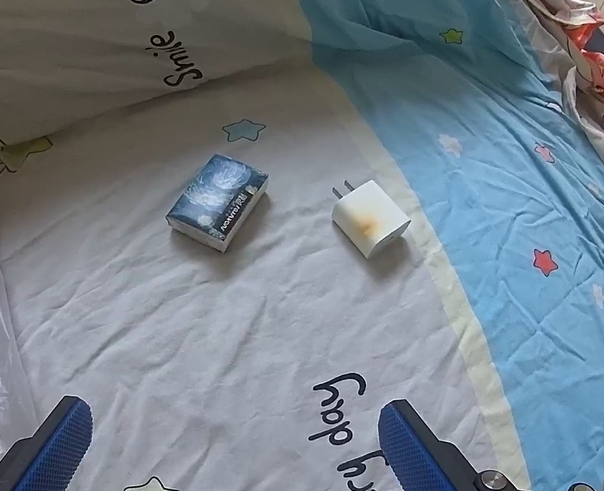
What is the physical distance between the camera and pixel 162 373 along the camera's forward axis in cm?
20.6

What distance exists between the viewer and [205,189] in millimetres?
248

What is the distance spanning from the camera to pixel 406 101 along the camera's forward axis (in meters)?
0.36

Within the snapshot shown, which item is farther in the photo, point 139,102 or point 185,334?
point 139,102

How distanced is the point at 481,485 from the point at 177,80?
344 mm

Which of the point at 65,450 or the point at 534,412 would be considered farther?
the point at 534,412

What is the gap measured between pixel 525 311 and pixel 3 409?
39.6cm

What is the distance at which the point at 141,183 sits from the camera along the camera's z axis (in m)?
0.27

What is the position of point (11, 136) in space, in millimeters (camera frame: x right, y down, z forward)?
(-247, -109, 247)

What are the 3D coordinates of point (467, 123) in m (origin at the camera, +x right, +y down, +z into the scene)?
(0.187, -0.138, 0.372)

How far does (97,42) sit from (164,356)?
0.24m

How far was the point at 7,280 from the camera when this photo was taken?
213 mm

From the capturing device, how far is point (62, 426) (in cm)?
7.7

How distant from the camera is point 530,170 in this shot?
359 mm

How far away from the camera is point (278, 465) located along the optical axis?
0.19 m

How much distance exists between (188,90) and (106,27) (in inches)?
4.32

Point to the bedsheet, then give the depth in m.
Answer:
(225,344), 0.221 m

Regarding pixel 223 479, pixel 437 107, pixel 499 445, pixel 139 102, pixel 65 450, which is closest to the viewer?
pixel 65 450
